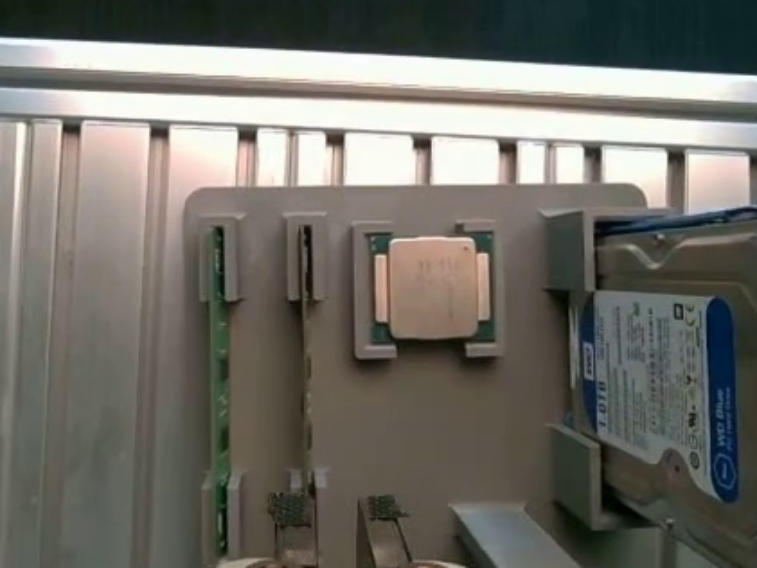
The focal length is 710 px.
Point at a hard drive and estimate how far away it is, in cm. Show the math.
Position in the image: (721, 396)
Opposite edges: (725, 223), (725, 567)
Apparent size = 567 − 223 = 344 px
Actual size ≈ 10.0 cm
Distance from the camera = focal length × actual size / apparent size = 710 × 10.0 / 344 = 20.6 cm
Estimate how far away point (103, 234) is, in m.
0.318
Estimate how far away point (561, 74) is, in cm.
32.9
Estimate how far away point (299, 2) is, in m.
1.177
